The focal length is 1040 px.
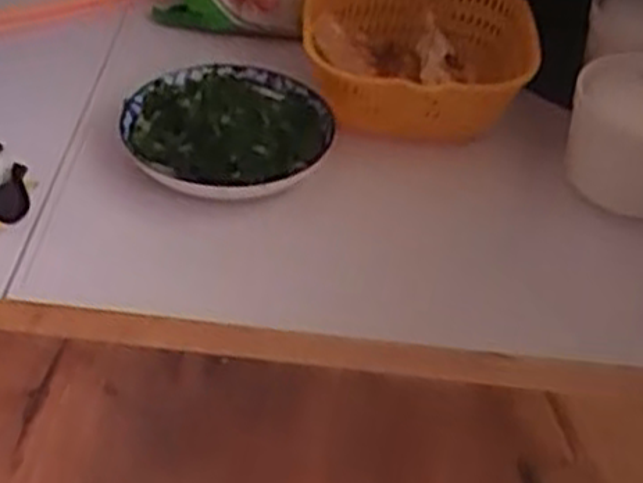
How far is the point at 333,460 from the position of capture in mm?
633

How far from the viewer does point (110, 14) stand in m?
1.07

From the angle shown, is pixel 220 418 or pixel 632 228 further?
pixel 632 228

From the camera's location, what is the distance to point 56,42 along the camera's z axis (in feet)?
3.46

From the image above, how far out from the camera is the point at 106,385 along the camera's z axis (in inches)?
25.97

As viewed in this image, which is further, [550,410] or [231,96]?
[231,96]

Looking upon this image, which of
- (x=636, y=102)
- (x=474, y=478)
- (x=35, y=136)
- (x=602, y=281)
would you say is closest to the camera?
(x=474, y=478)

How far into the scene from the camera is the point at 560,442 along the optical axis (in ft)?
2.15

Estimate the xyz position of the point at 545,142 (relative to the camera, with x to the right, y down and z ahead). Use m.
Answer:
(0.185, -0.082, 0.887)

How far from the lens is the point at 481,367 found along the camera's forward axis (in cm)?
69.2

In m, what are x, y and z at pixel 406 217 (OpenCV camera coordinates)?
(0.082, -0.024, 1.027)

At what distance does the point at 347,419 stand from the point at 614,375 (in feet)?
0.58

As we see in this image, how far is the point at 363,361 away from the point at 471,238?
0.36m

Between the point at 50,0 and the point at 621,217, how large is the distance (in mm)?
623

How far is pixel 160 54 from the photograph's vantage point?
40.64 inches

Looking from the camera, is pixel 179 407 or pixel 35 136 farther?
pixel 35 136

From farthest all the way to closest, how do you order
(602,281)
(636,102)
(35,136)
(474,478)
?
1. (35,136)
2. (602,281)
3. (636,102)
4. (474,478)

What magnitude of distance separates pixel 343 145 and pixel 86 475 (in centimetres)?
46.9

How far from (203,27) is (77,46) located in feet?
0.43

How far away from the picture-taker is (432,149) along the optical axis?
944 mm

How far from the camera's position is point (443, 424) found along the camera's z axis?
660mm

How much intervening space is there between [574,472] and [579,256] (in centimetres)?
34.7

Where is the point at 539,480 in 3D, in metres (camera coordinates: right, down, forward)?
(0.128, 0.141, 0.622)
